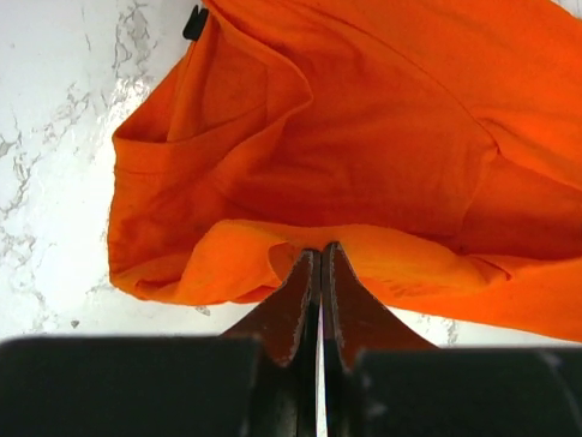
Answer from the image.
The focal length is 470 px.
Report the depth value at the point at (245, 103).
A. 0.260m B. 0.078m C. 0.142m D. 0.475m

A

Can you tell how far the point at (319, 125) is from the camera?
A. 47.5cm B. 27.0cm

B

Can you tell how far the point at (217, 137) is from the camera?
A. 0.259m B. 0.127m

A

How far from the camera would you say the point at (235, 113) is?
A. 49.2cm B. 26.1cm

B

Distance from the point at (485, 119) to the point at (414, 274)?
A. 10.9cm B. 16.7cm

A

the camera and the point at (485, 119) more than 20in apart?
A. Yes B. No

B

